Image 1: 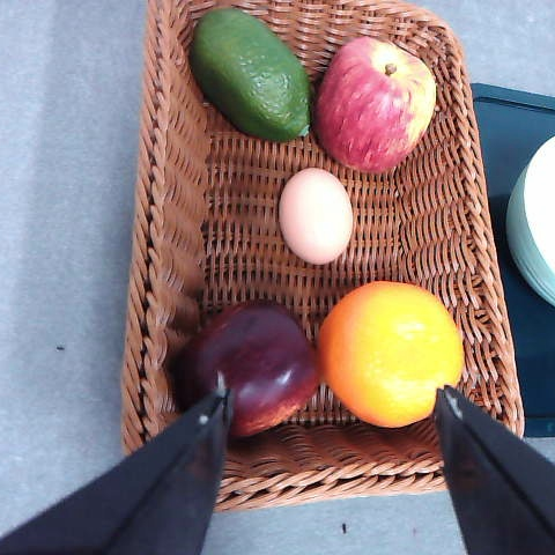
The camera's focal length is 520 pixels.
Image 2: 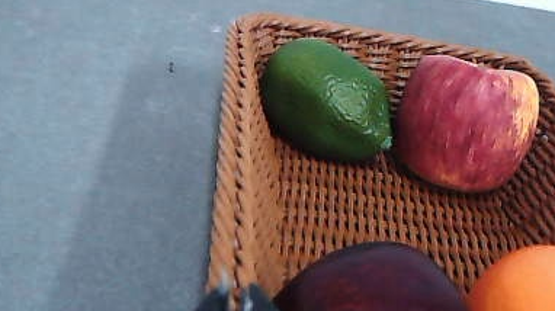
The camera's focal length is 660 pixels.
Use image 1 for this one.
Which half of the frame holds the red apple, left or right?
Right.
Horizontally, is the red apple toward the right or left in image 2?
Right.
